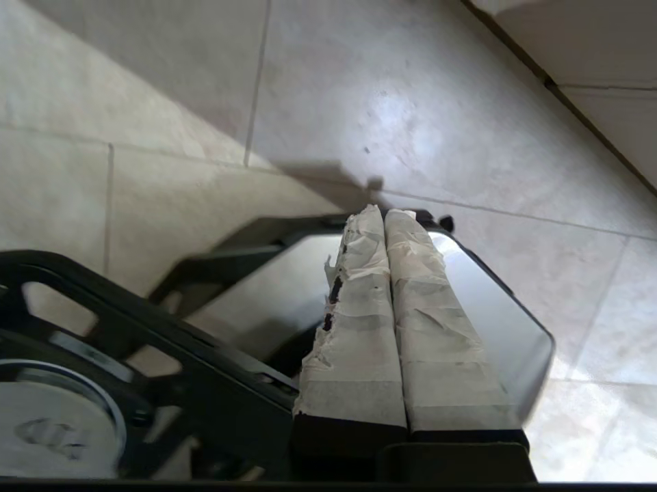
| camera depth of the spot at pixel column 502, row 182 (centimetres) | 72.6 |
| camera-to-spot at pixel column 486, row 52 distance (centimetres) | 64.5 |
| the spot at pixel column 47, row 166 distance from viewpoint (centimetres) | 61.6 |
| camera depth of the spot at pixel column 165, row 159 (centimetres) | 63.7 |
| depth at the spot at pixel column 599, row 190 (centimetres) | 76.2 |
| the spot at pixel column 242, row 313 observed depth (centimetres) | 46.8 |
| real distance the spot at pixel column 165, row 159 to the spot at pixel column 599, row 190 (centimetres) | 71.7 |
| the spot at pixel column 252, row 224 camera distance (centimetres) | 66.7 |
